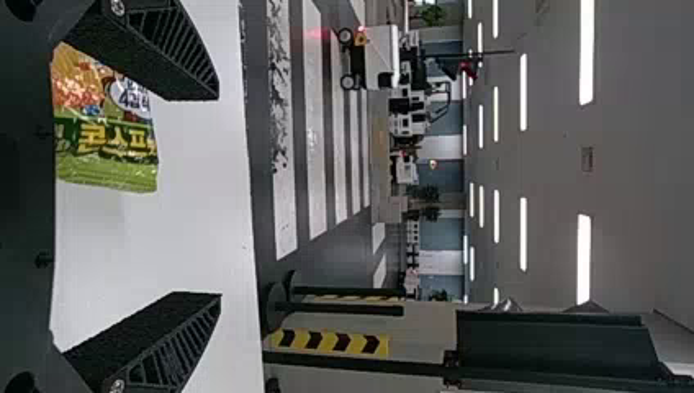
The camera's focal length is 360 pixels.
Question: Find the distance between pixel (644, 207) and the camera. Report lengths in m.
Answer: Roughly 2.72 metres.

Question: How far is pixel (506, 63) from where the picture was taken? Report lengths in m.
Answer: It's 7.10 metres away.

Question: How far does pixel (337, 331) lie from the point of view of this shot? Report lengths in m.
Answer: Pixel (337, 331) sits about 2.38 metres away.

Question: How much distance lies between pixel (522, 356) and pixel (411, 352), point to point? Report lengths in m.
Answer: I get 0.93 metres.

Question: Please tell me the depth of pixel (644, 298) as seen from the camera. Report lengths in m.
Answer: Its depth is about 2.73 metres.

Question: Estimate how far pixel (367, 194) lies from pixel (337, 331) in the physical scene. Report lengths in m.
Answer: They're about 3.95 metres apart.

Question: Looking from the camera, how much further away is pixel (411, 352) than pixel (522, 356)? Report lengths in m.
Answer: Close to 0.80 metres.

